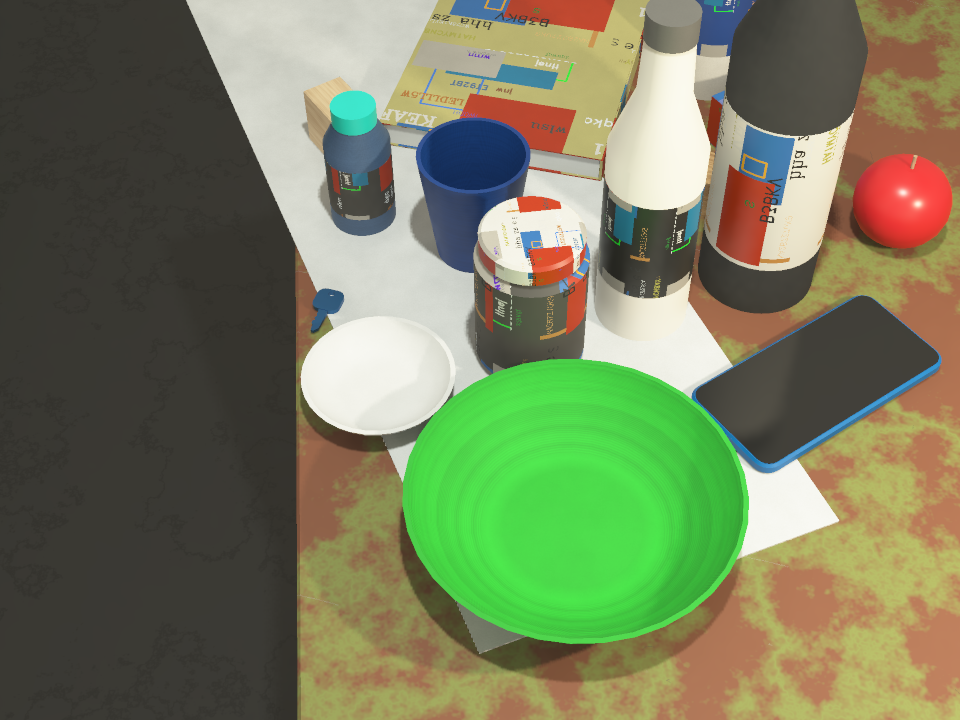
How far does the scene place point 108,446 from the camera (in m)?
1.725

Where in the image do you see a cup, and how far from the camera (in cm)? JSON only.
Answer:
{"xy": [469, 167], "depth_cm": 92.5}

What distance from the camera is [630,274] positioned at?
84.1 centimetres

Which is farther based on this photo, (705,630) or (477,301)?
(477,301)

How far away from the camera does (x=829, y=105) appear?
77.2cm

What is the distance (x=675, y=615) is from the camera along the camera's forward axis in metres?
0.707

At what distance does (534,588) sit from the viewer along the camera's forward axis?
2.494 feet

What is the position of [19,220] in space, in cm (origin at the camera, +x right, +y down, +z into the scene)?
(-66.8, -20.2, 199.4)

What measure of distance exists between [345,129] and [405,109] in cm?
12.7

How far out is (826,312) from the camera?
0.889 metres

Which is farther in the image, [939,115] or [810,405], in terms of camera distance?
[939,115]

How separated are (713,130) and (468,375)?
283mm

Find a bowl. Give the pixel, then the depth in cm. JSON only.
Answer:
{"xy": [378, 375], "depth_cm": 86.2}

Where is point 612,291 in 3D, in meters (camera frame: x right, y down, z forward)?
(0.083, -0.043, 0.862)

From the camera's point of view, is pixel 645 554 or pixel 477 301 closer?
pixel 645 554

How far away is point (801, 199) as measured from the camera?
82.4 cm

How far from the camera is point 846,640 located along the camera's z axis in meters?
0.743

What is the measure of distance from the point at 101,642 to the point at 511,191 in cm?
91.4

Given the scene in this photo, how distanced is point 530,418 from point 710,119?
0.304 metres
